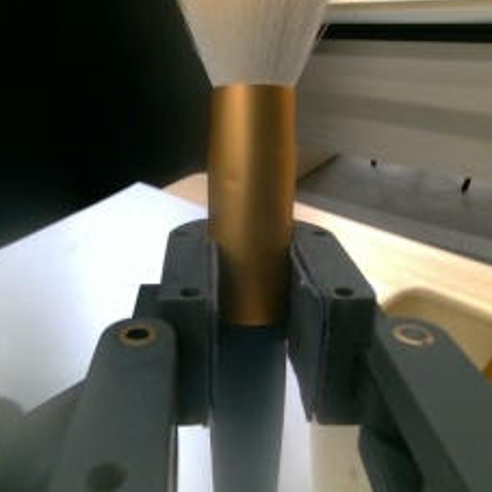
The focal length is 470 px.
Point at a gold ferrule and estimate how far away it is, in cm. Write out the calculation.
Position in the image: (252, 139)
Endpoints: (251, 85), (251, 324)
Span in the image = 324 - 85 = 239 px
True span ≈ 4.3 cm
Depth = focal length × true span / span in the image = 470 × 4.3 / 239 = 8.5 cm
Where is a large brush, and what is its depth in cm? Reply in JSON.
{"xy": [252, 9], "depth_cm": 8.0}
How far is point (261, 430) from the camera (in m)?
0.084
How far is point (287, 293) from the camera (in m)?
0.090
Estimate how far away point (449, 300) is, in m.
0.198
